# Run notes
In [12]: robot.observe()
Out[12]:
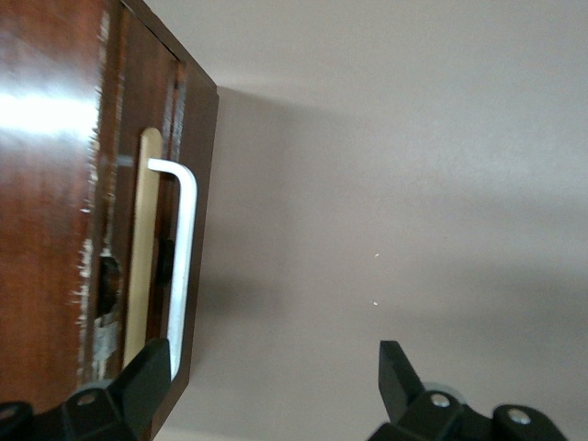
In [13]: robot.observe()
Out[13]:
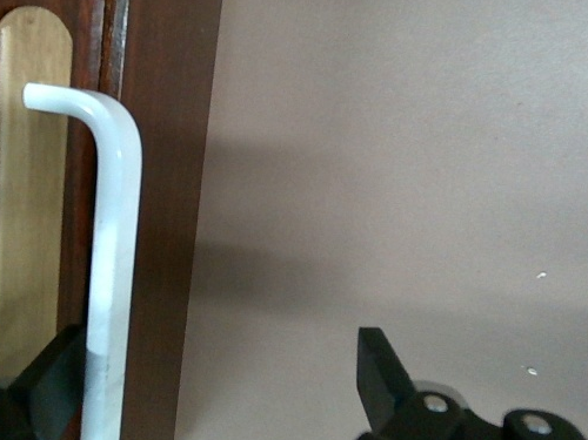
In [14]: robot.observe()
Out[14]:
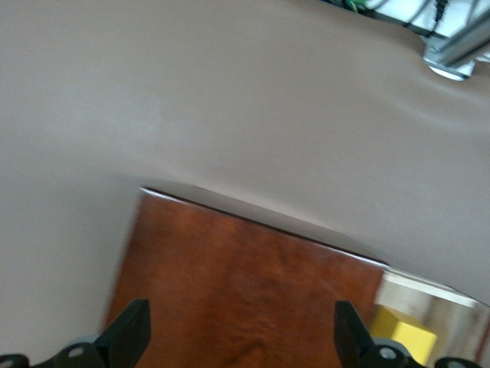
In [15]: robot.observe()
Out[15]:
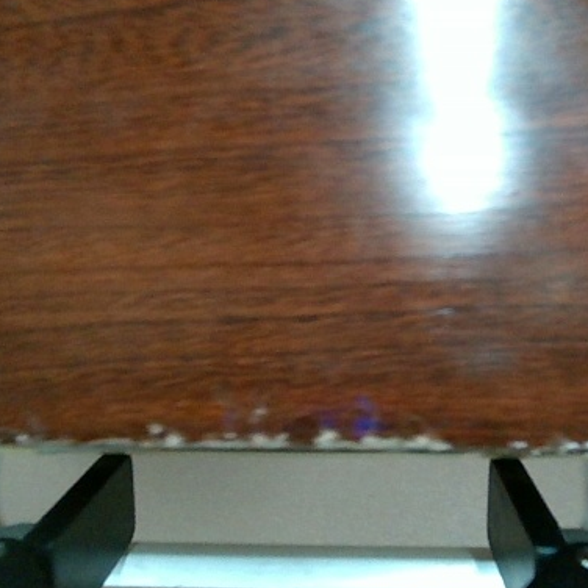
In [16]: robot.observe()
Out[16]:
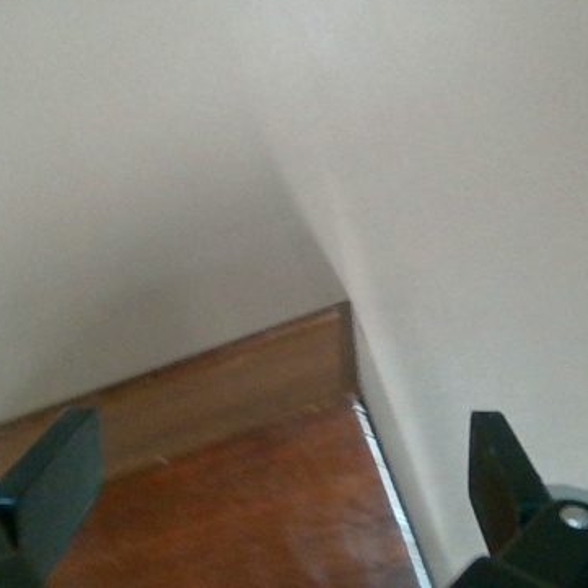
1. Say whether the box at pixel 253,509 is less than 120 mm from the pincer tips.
No
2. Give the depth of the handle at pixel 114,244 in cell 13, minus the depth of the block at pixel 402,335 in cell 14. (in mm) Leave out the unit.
-236
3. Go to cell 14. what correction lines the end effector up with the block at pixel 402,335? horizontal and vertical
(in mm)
173 right / 114 down
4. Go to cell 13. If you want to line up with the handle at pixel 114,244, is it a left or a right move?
left
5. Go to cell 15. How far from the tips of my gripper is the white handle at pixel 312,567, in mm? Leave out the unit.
24
